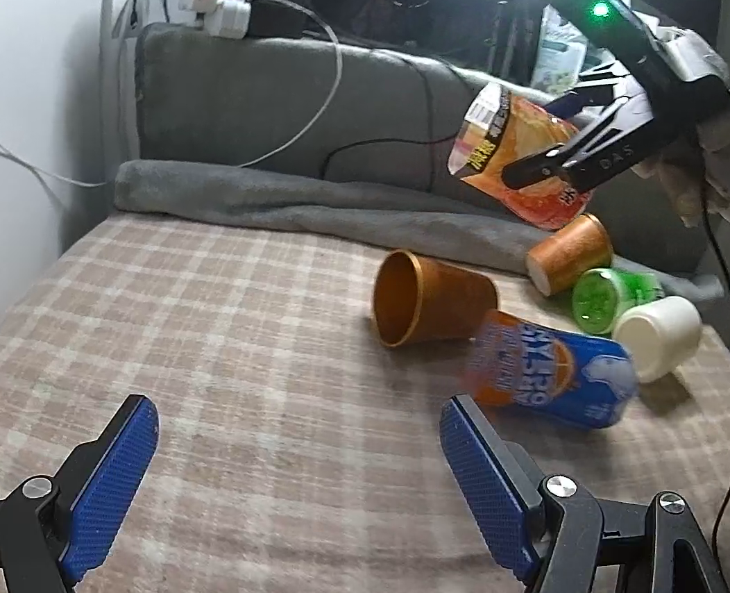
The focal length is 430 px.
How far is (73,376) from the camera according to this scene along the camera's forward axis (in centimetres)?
22.3

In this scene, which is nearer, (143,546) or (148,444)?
(148,444)

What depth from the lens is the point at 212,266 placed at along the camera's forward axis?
361 millimetres

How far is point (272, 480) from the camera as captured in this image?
208 mm

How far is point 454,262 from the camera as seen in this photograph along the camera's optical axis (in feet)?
1.523

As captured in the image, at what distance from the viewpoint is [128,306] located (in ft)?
0.957

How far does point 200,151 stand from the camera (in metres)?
0.444

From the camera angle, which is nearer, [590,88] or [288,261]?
[590,88]

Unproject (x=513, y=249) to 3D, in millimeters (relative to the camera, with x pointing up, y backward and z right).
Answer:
(51, -458, 167)

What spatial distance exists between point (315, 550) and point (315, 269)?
0.261 m

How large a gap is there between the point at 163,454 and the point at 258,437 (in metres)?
0.055

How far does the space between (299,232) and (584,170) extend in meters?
0.303

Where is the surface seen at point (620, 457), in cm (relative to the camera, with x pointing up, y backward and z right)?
(-12.1, -26.8, 20.0)

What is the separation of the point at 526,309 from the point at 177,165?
39.2 cm

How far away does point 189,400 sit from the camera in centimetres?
23.8

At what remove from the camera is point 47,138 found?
12.64 inches

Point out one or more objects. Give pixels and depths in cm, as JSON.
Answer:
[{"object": "smaller orange cup", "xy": [568, 255], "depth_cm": 41.0}, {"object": "white cup", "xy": [658, 335], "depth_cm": 31.5}, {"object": "grey folded blanket", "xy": [308, 203], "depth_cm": 44.3}, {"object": "orange-gold cup", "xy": [429, 300], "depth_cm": 29.1}, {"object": "plaid blanket", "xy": [204, 380], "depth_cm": 25.4}, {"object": "green cup", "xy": [613, 296], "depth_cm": 37.0}]
